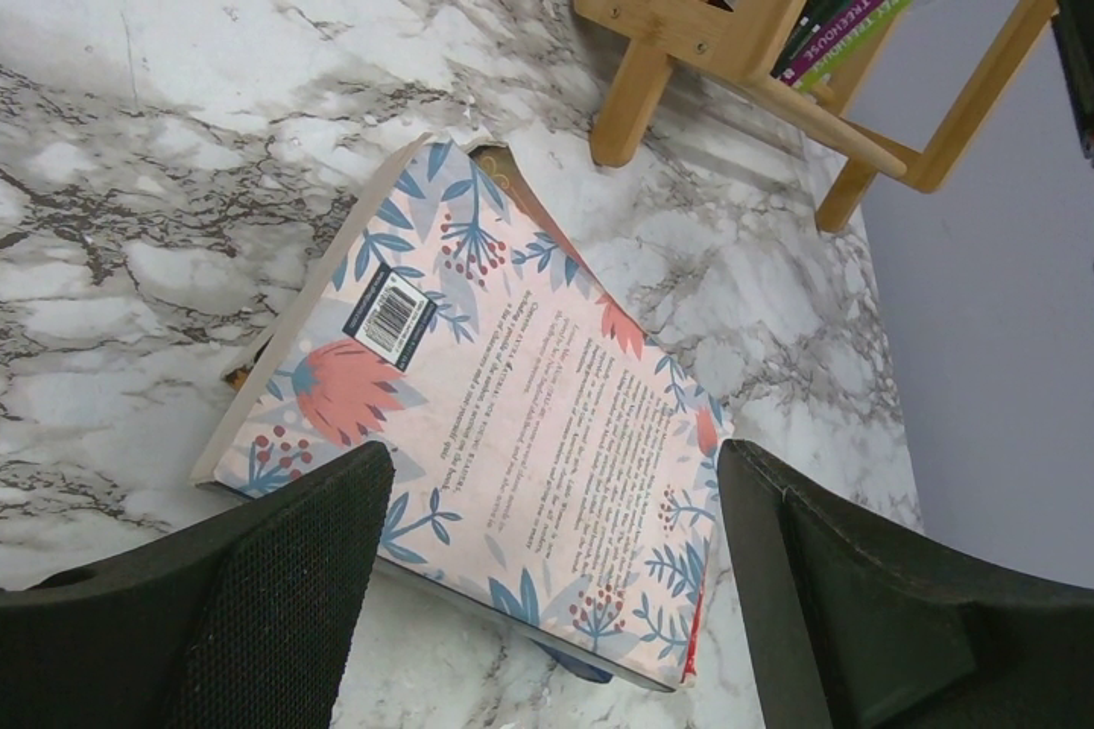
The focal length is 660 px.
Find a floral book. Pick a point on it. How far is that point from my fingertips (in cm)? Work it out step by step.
Where the fingertips would meet: pixel (553, 455), depth: about 14.9 cm
Floral book: pixel (456, 350), depth: about 21.7 cm
Forward = object depth - fingertip depth = 21.7 - 14.9 = 6.8 cm
Right of the fingertips: about -3.5 cm
Down from the fingertips: about -2.6 cm
Total distance = sqrt(forward^2 + right^2 + down^2) = sqrt(6.8^2 + (-3.5)^2 + (-2.6)^2) = 8.1 cm
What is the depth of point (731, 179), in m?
0.54
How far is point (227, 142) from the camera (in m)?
0.24
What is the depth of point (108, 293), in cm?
20.4
